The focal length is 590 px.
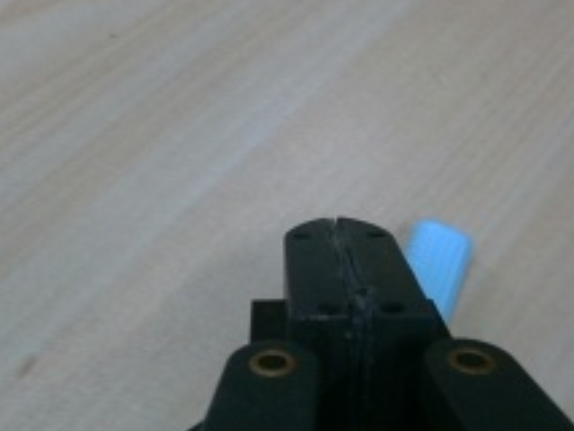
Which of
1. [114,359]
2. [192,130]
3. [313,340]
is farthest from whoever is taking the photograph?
[192,130]

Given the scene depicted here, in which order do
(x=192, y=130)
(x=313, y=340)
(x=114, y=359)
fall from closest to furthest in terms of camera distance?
1. (x=313, y=340)
2. (x=114, y=359)
3. (x=192, y=130)

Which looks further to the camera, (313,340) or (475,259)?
(475,259)

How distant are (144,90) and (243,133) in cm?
2.5

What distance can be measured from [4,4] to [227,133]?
0.215 feet

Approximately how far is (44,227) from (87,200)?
10 mm

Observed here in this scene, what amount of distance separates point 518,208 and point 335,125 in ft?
0.145

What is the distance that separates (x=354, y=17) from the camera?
0.481ft

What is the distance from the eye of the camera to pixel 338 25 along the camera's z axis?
5.72 inches

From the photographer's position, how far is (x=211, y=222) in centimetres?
12.2

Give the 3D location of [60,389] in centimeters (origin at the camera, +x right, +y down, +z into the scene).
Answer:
(-4.2, 3.2, 10.7)

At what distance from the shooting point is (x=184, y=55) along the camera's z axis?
13.9 centimetres

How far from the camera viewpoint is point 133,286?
115mm

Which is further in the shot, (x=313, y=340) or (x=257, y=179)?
(x=257, y=179)

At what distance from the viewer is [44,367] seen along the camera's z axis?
10.8 cm

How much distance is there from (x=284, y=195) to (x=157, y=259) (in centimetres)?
3.0

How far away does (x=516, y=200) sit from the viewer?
0.421 feet

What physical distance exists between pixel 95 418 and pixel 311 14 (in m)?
0.104

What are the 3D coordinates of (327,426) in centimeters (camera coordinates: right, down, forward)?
(0.5, 2.8, 7.6)

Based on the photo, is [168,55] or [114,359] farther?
[168,55]

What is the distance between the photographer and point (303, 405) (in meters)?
0.062

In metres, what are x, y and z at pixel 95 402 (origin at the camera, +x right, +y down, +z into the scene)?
(-0.035, 0.034, 0.106)

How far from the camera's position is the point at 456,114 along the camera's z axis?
13.7 cm
